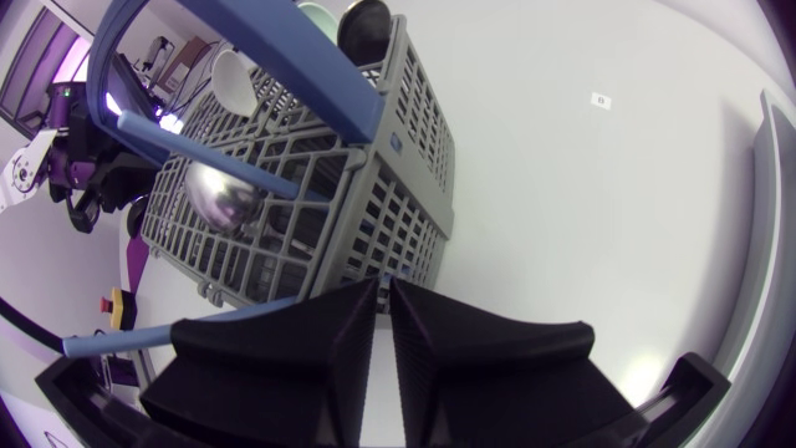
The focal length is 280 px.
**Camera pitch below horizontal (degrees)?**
59

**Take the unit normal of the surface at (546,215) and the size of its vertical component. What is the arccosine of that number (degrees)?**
0

